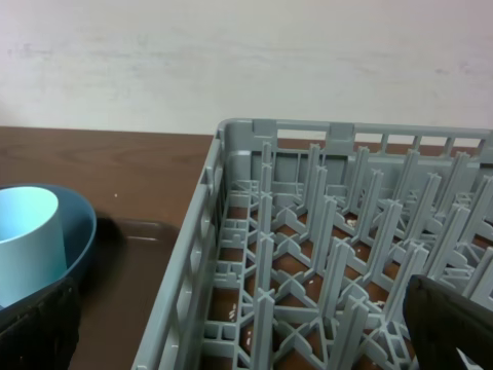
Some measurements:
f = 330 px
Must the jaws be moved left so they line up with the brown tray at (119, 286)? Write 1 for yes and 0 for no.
1

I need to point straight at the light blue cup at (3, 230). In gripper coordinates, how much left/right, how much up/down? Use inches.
Left: 7.8 in; down: 3.2 in.

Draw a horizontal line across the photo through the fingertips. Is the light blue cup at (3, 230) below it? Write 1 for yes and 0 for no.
0.

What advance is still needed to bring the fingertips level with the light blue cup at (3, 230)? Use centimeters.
Roughly 16.6 cm.

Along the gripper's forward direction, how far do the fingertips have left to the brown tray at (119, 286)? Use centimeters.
Roughly 16.9 cm.

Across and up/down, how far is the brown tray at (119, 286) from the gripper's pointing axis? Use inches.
Left: 4.2 in; down: 5.7 in.

